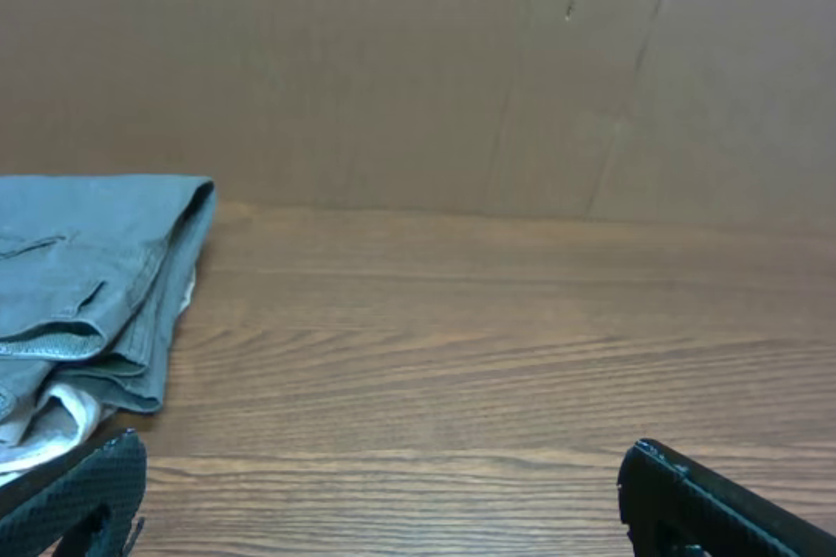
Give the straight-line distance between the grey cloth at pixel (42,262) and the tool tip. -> Close to 0.29 m.
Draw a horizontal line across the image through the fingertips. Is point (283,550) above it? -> No.
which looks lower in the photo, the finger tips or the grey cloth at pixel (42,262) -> In the photo, the finger tips appear lower than the grey cloth at pixel (42,262).
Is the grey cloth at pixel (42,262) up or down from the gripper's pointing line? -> You'd move down.
